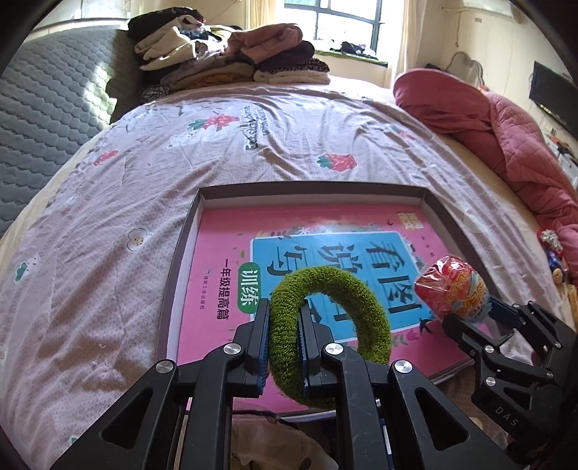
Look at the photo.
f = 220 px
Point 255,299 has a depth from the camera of 180 mm.
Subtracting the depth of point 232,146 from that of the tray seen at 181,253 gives -166 mm.
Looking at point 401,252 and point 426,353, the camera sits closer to point 426,353.
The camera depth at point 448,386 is 121 mm.
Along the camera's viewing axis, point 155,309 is 164 mm out.
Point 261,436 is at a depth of 74 mm.
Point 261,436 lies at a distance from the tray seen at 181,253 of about 157 mm.
